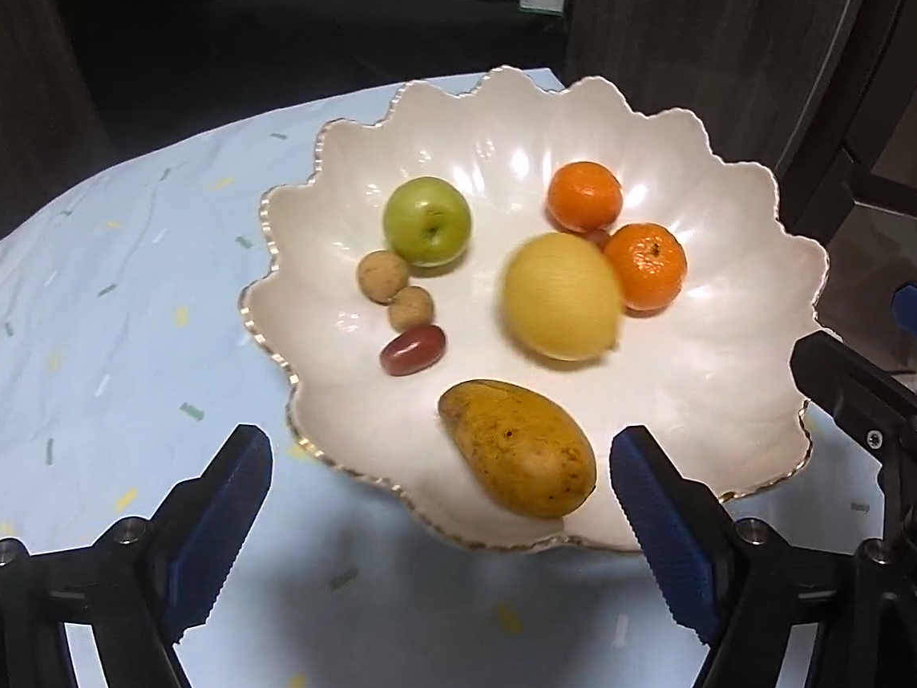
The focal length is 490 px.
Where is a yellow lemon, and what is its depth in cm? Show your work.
Position in the image: (563, 295)
Edge pixels: (552, 360), (573, 235)
Size in the image = √((573 − 552)² + (360 − 235)²) = 127 px
Real size ≈ 5.7 cm
Depth = focal length × real size ÷ size in the image = 490 × 5.7 ÷ 127 = 22.0 cm
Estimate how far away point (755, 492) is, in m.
0.139
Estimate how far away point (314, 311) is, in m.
0.225
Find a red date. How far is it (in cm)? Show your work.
Position in the image: (411, 350)
Edge pixels: (384, 371), (442, 332)
Size in the image = √((442 − 384)² + (371 − 332)²) = 70 px
Real size ≈ 3.3 cm
Depth = focal length × real size ÷ size in the image = 490 × 3.3 ÷ 70 = 23.1 cm
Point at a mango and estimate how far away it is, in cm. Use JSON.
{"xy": [518, 447], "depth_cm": 16.4}
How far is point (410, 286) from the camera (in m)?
0.248
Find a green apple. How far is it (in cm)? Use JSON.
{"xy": [426, 221], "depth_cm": 24.7}
